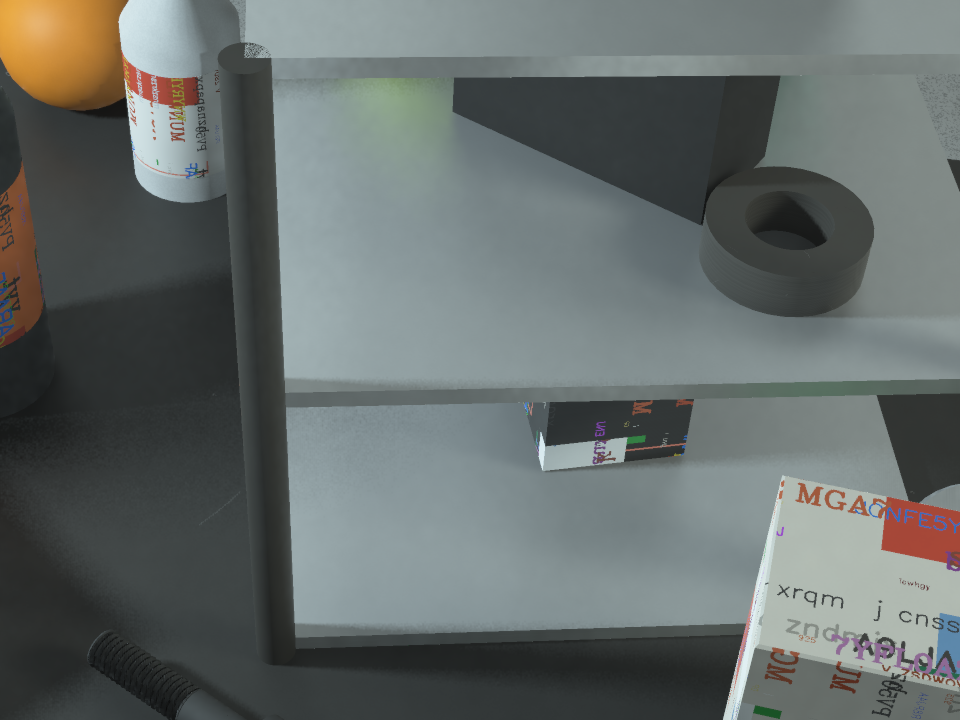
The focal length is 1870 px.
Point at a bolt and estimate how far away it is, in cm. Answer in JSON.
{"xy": [155, 681], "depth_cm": 68.2}
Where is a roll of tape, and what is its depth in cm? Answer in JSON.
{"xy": [780, 269], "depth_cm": 64.5}
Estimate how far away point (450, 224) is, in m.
0.682
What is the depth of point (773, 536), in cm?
49.4
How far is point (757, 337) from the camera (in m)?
0.648
